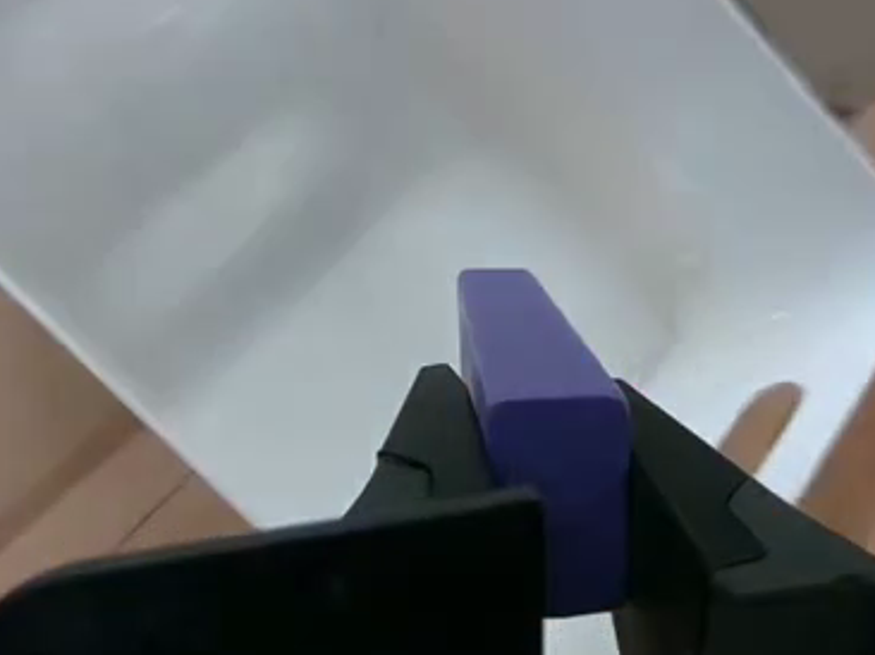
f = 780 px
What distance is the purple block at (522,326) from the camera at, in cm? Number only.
10
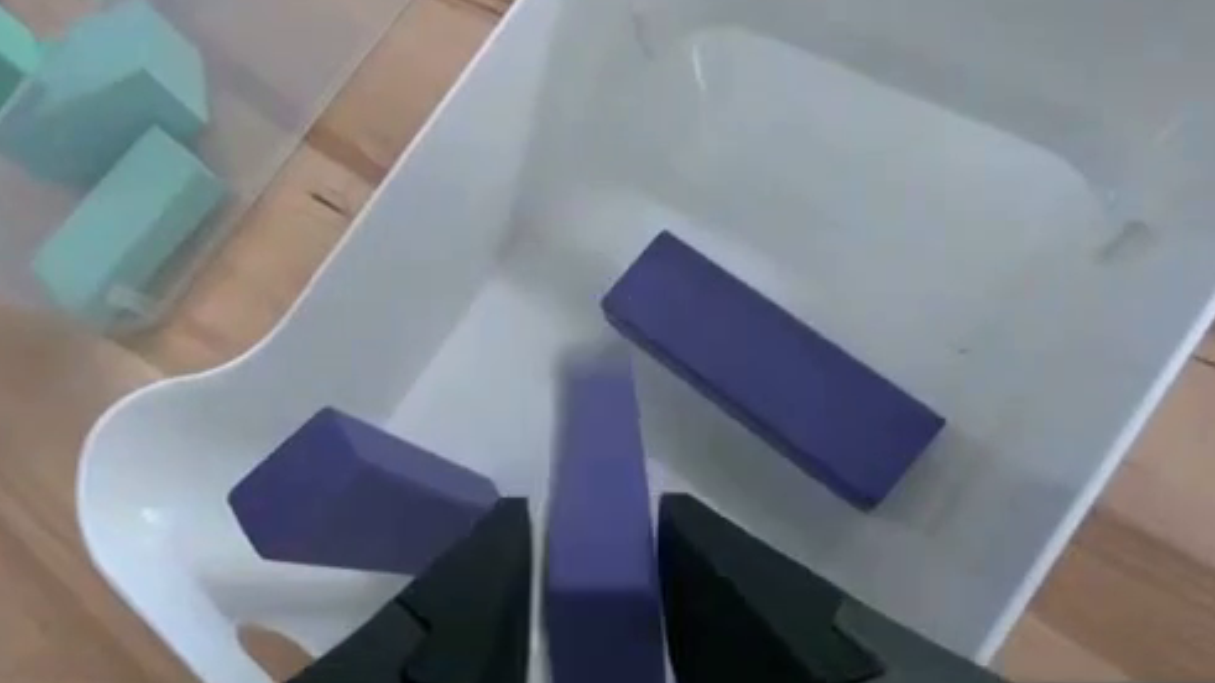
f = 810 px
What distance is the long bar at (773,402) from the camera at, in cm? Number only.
18
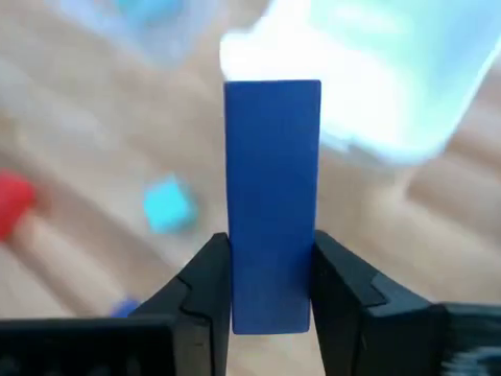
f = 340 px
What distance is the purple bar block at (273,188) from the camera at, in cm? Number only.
9
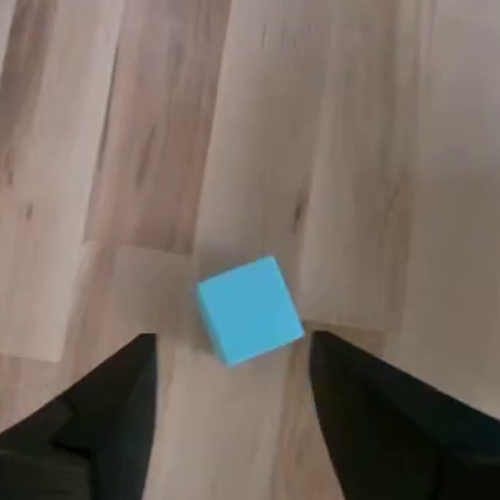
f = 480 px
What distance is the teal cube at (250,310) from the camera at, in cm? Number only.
16
